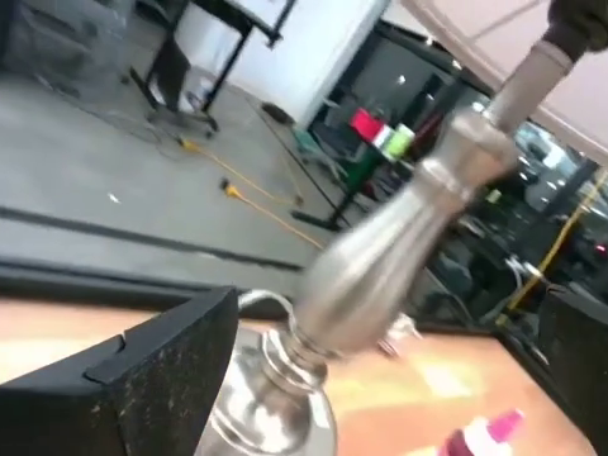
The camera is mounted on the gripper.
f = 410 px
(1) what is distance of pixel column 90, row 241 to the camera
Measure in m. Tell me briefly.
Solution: Estimated at 1.33 m.
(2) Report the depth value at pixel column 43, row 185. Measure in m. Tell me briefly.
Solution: I'd say 1.51 m.
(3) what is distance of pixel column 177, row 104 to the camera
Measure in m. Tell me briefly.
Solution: Close to 2.82 m.
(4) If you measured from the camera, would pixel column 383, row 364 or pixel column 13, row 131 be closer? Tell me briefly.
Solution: The closer one is pixel column 383, row 364.
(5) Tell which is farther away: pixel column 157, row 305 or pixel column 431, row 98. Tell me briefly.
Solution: Pixel column 431, row 98, I'd say.
